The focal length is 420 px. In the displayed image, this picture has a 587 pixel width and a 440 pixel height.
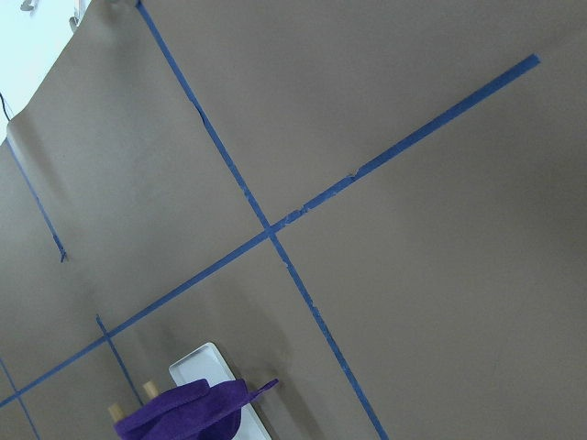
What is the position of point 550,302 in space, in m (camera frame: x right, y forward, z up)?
(0.231, 0.381, -0.075)

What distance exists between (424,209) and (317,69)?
0.601 feet

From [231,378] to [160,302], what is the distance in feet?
0.521

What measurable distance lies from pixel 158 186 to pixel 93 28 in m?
0.243

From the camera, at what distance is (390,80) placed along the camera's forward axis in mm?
412

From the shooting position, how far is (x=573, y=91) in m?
0.343

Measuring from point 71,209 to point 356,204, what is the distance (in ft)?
1.657

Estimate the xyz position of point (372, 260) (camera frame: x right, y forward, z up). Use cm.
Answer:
(8.5, 45.9, -4.6)

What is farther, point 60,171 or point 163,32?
point 60,171

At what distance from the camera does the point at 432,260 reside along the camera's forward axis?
427 millimetres

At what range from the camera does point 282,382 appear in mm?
557

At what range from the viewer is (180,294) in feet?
2.032

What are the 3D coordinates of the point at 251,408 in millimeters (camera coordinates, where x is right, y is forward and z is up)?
(-60, 590, -264)

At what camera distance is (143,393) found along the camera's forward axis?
2.336 ft

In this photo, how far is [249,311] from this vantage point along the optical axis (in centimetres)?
56.1

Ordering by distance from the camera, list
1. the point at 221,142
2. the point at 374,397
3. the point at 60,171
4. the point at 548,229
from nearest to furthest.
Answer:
the point at 548,229
the point at 374,397
the point at 221,142
the point at 60,171

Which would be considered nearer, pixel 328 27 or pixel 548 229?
pixel 548 229

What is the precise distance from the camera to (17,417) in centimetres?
97.1

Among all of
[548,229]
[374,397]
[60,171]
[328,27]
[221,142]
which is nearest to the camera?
[548,229]

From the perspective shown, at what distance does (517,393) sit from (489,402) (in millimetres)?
30

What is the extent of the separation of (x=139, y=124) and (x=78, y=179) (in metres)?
0.175

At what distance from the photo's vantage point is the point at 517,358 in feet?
1.330

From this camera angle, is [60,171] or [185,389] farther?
[60,171]
